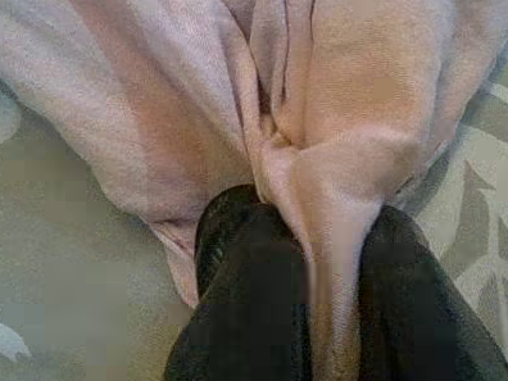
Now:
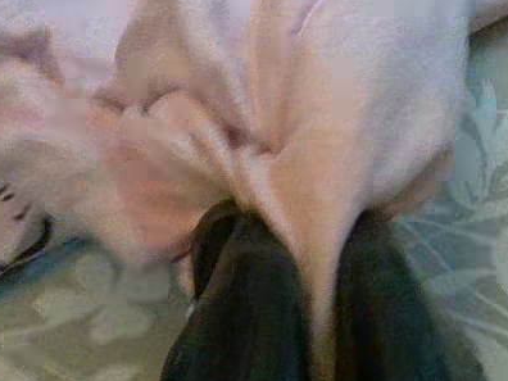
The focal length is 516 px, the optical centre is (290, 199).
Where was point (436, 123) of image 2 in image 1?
moved
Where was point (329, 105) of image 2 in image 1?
moved
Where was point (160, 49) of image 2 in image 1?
moved
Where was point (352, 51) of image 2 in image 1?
moved
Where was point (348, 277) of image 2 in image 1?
on the gripper
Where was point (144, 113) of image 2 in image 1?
moved
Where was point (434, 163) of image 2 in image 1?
moved
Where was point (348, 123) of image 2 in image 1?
moved
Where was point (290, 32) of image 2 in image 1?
moved
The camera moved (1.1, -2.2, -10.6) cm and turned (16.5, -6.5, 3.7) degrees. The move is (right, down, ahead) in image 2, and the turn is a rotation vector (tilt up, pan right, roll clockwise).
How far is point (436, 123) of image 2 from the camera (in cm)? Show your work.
Match in image 1: it moved, so can't triangulate
Depth by eye ≈ 9.5 cm
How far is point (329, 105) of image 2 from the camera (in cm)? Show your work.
Match in image 1: it moved, so can't triangulate
Depth by eye ≈ 8.5 cm
